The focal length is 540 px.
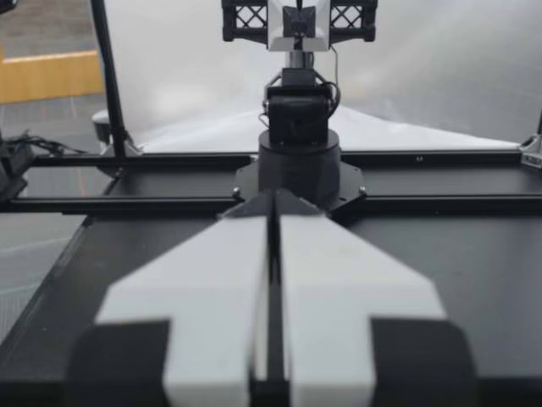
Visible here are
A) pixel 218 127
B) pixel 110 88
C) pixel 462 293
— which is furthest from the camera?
pixel 218 127

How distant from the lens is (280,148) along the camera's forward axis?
746 millimetres

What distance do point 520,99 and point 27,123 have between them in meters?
2.718

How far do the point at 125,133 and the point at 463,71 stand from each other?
2.105 feet

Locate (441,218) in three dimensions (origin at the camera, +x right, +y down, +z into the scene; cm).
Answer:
(25.5, 1.0, 79.5)

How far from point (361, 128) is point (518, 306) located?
57.9 cm

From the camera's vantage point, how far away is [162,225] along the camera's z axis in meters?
0.799

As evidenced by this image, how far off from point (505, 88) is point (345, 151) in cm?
32.2

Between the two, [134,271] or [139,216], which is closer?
[134,271]

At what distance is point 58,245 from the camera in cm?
75.9

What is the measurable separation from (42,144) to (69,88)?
270.8cm

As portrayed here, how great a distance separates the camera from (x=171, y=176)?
0.959 metres

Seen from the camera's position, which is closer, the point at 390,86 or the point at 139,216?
the point at 139,216

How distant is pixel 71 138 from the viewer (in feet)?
9.073

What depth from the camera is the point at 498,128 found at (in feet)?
3.415

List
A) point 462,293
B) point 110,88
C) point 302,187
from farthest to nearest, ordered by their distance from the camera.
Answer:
point 110,88, point 302,187, point 462,293

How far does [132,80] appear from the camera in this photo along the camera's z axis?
0.971 meters

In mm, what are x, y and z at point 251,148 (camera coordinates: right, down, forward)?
(-31, -118, 1018)

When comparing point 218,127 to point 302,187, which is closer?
point 302,187

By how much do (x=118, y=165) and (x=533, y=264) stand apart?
70.5 cm

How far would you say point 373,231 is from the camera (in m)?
0.766

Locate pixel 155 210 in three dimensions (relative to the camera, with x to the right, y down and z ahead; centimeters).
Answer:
(-17.7, -0.1, 84.3)

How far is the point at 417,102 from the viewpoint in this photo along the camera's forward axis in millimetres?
1080
